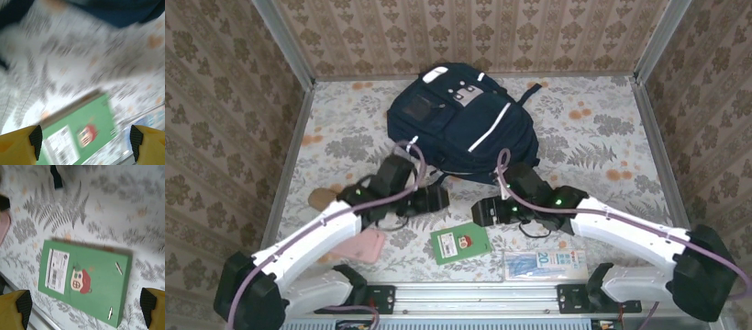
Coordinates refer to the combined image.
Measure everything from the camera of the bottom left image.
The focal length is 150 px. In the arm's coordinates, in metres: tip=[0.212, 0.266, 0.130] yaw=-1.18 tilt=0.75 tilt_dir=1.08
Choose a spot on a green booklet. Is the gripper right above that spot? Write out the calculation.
Green booklet: pixel (85, 279)
Where the gripper would land: (127, 275)
Offset right in the image ≈ -0.058 m
Offset up in the image ≈ -0.007 m
Image right, in the arm's axes = (cos(yaw), sin(yaw)) = (cos(-1.18), sin(-1.18)) = (0.381, -0.925)
Image up, in the arm's axes = (-sin(yaw), cos(yaw)) = (0.925, 0.381)
Move = offset right × image right + offset up × image up = -0.058 × (0.381, -0.925) + (-0.007) × (0.925, 0.381) = (-0.029, 0.051) m
Target = tip + move = (0.212, 0.266) + (-0.029, 0.051) = (0.183, 0.317) m
Length of the move = √((-0.029)² + 0.051²) = 0.059 m
Lined up (within 0.02 m)? 0.059 ≥ 0.02, so no
